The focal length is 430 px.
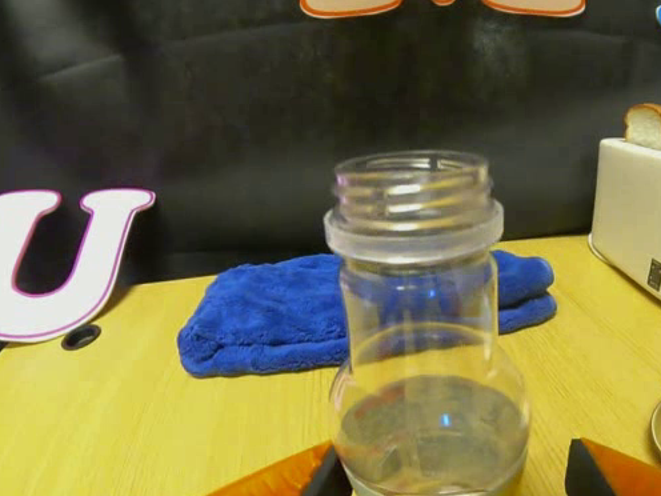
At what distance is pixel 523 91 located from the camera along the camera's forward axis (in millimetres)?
419

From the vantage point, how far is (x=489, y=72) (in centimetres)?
41.3

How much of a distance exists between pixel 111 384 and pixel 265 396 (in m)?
0.153

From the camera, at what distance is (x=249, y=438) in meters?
0.246

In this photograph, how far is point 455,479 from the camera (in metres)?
0.088

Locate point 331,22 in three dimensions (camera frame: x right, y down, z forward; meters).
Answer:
(-0.018, -0.270, 0.399)

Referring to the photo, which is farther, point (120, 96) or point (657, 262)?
point (120, 96)

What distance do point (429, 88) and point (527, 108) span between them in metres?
0.117

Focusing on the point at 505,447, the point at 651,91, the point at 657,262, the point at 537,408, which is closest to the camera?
the point at 505,447

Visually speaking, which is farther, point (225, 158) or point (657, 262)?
point (225, 158)

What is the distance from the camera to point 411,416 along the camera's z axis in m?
0.091

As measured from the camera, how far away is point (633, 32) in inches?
14.39

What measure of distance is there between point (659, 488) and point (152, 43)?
1.864 feet

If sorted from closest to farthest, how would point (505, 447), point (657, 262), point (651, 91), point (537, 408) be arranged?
point (505, 447) → point (537, 408) → point (657, 262) → point (651, 91)

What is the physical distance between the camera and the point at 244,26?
1.334 feet

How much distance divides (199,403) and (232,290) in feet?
0.427

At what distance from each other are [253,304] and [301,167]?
0.679 feet

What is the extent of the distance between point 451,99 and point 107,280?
0.462 meters

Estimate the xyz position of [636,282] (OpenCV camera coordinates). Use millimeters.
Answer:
(308, 38, 352)

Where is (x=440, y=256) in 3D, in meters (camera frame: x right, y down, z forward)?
(0.020, 0.002, 0.077)

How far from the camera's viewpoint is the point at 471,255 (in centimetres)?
7.8

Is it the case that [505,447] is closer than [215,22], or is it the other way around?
[505,447]

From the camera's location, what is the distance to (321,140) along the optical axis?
47.2cm
